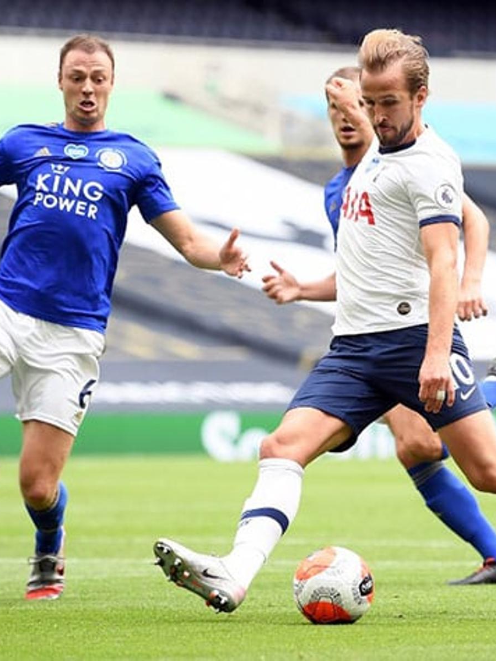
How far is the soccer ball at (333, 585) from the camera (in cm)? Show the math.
Edges: (292, 585), (374, 585)
Actual size ≈ 30.1 cm
Apparent size = 374 − 292 = 82 px
Focal length ≈ 3900 px
Distance = focal length × actual size / apparent size = 3900 × 30.1 / 82 = 1431.6 cm
